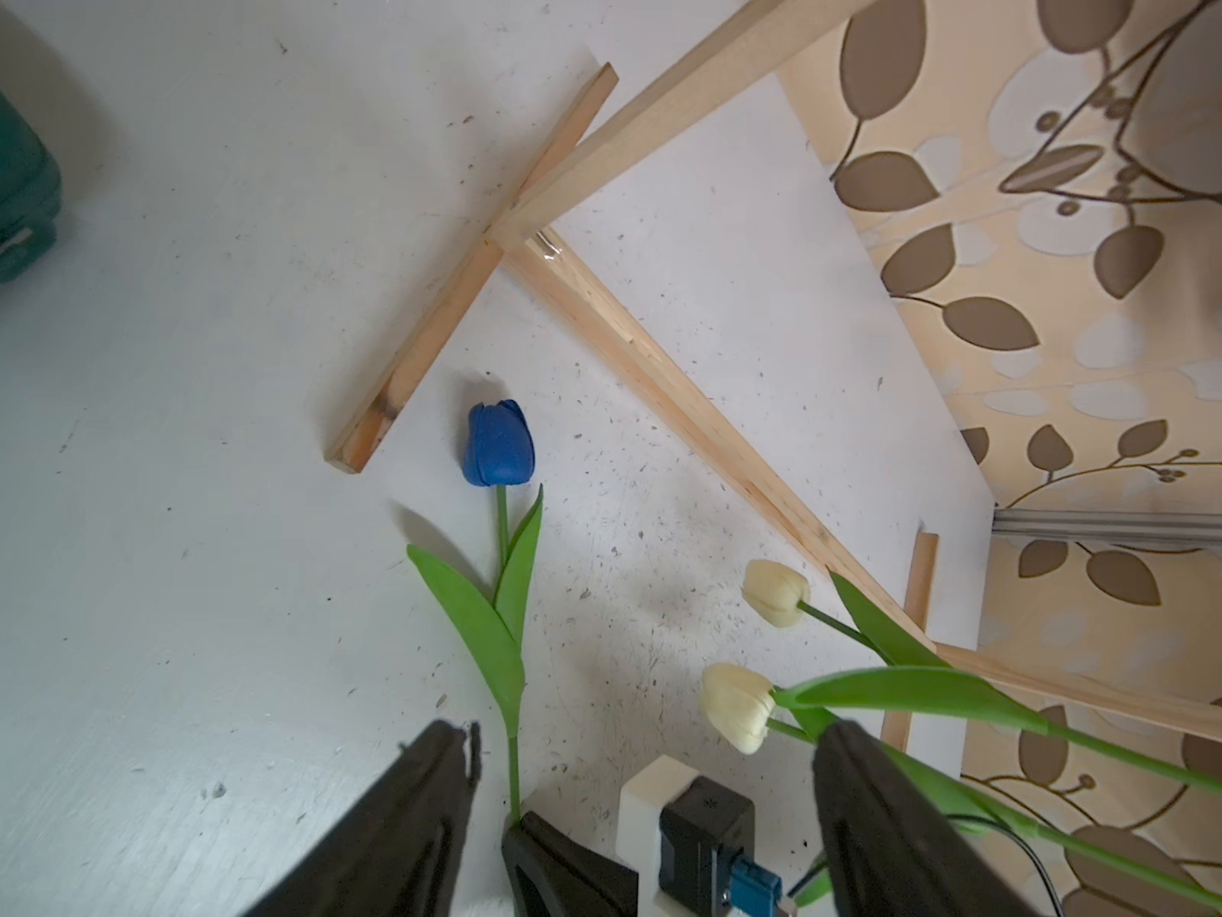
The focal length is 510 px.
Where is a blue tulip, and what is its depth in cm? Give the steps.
Location: (499, 443)
Opposite edges: (497, 403), (499, 485)
Size in pixels = √((499 − 497)² + (485 − 403)²) = 82 px
Physical size ≈ 4.0 cm
Depth = focal length × physical size ÷ size in pixels = 510 × 4.0 ÷ 82 = 24.9 cm
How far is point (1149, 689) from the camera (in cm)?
70.2
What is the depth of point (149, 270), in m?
0.191
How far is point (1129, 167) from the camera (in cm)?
45.0
